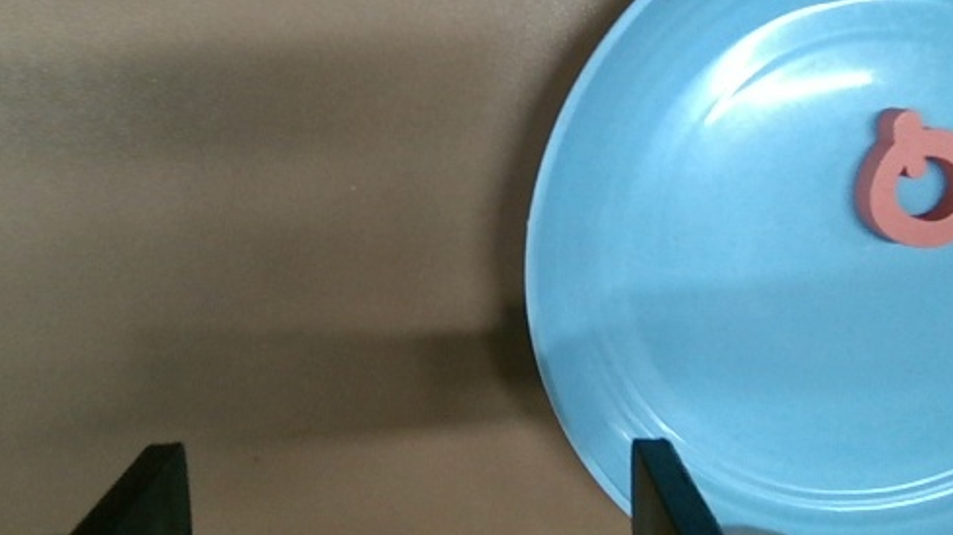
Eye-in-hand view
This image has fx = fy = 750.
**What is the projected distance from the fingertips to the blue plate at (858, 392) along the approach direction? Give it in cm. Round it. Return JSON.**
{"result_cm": 5}

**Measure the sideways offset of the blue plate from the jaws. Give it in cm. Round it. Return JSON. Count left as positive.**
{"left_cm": -13}

